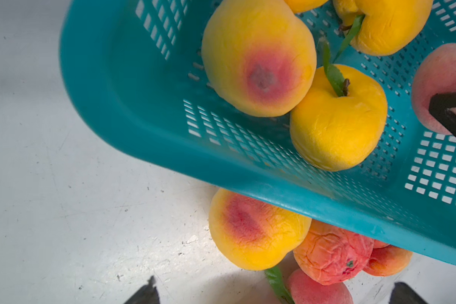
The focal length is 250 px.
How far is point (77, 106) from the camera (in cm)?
8.6
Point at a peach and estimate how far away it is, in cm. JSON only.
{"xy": [258, 43], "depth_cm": 14.1}
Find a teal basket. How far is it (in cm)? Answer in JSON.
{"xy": [419, 198], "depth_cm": 28.8}
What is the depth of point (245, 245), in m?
0.167
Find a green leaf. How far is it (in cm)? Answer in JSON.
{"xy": [278, 285], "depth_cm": 24.8}
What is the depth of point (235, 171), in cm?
11.5
